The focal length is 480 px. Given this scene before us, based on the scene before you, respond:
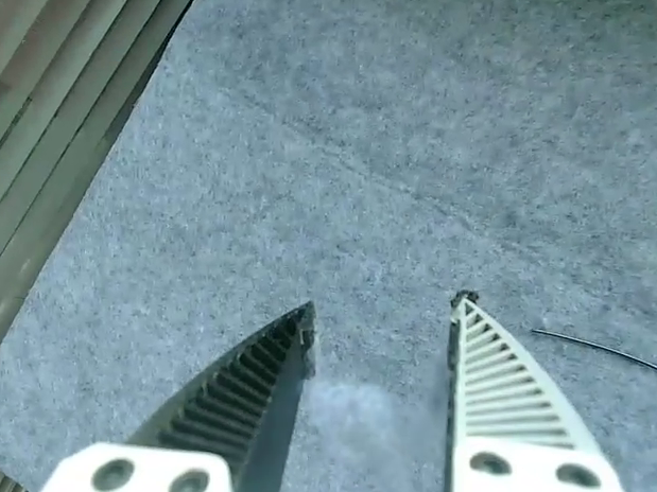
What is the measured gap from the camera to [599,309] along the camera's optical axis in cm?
24.4

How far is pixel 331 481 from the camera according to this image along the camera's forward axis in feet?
0.895

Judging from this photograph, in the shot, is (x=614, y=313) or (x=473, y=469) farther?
(x=614, y=313)

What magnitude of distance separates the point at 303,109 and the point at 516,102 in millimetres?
128

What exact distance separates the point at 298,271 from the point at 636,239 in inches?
7.19

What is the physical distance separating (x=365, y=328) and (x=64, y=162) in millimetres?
256

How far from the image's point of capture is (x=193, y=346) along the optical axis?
0.311 meters

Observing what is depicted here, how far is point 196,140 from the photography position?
33.1 cm

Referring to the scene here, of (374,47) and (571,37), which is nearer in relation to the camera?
(571,37)

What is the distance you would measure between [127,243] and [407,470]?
0.233 metres

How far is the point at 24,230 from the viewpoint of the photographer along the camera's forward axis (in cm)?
35.8

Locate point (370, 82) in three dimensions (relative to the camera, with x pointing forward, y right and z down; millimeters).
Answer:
(298, 26, -102)

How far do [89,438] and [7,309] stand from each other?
11.9 centimetres

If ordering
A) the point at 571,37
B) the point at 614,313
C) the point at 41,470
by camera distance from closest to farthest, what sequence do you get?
the point at 614,313 < the point at 571,37 < the point at 41,470

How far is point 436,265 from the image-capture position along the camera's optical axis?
271mm

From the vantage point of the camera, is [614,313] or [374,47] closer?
[614,313]

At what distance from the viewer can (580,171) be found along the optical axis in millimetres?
255

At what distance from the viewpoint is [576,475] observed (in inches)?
2.89

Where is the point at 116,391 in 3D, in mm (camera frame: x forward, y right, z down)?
(323, -142, 98)

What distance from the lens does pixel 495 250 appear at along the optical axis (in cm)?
26.3

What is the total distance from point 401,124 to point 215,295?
0.159m

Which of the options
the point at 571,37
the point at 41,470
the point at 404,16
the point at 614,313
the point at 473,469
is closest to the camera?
the point at 473,469

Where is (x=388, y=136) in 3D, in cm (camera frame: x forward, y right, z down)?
(29.0, 3.7, -6.6)
